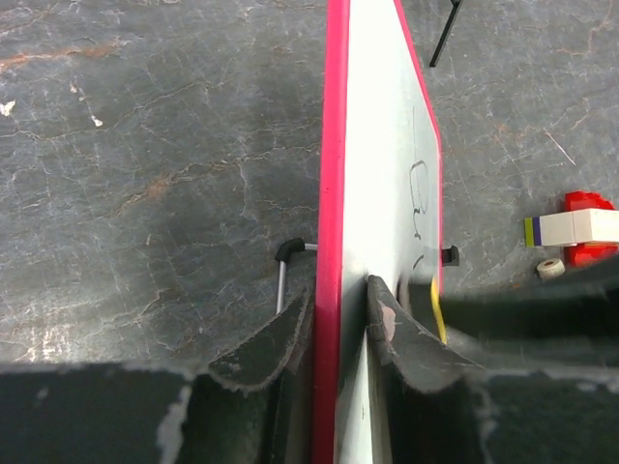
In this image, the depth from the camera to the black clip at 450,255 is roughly 14.4 in.
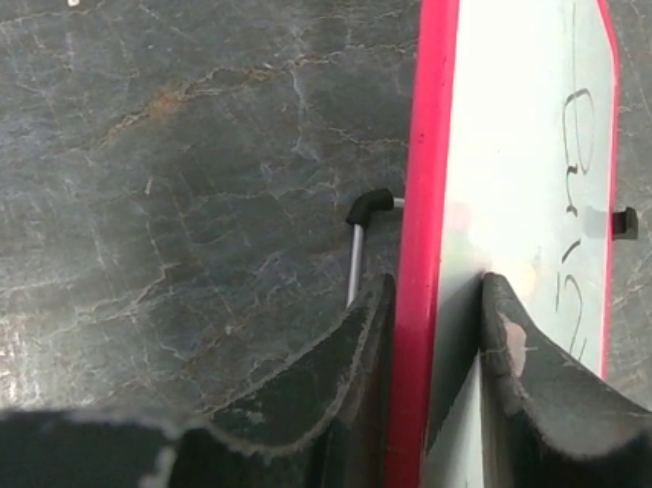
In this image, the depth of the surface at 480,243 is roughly 5.4 in.
